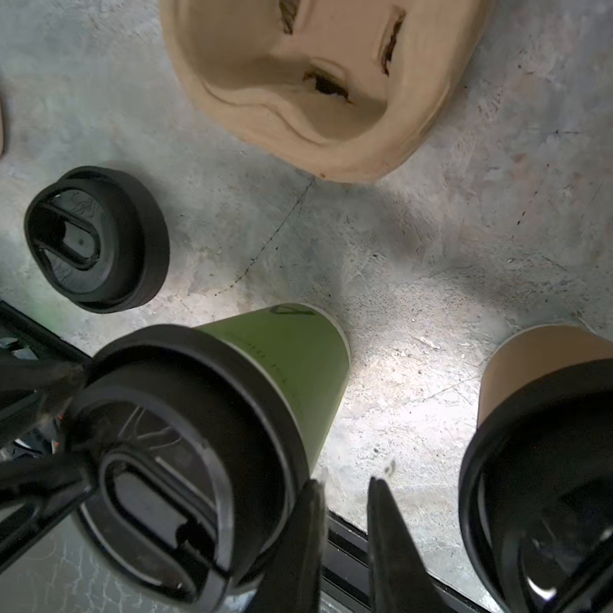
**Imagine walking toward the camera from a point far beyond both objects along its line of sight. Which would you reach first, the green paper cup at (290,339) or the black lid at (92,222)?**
The black lid

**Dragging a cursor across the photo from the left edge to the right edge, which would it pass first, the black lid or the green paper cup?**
The black lid

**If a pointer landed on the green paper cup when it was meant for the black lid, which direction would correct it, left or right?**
Left

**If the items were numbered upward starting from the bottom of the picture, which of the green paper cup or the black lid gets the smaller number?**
The green paper cup

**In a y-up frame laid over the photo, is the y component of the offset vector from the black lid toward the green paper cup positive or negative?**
Negative

